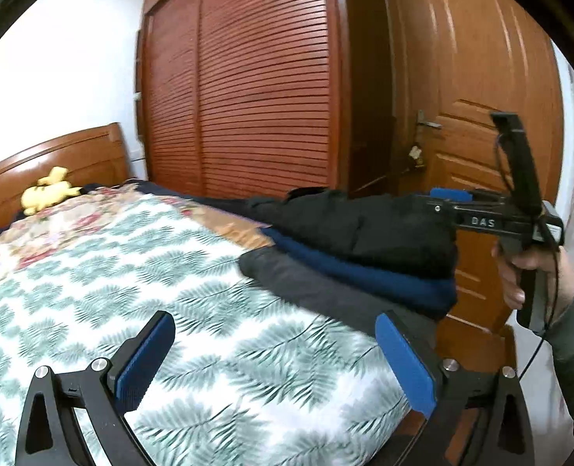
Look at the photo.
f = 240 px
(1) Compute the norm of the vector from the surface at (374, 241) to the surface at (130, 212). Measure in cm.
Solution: The distance is about 90.4 cm.
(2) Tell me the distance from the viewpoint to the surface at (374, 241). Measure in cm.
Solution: About 33.6 cm.
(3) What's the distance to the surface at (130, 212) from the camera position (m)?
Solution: Somewhere near 0.826 m.
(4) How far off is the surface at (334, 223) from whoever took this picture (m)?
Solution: It's 0.381 m away.
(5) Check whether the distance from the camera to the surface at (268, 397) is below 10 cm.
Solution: no
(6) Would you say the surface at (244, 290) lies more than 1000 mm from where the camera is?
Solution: no
